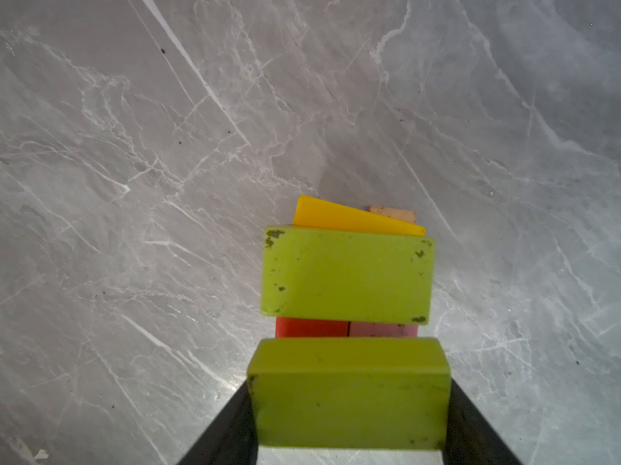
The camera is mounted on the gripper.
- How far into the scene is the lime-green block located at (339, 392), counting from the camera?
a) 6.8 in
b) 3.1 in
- b)
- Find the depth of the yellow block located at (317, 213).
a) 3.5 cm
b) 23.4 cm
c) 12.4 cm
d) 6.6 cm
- c)
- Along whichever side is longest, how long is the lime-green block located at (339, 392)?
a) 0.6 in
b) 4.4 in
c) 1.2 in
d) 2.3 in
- d)
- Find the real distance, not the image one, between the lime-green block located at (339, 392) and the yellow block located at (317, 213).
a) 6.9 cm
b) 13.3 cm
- a)
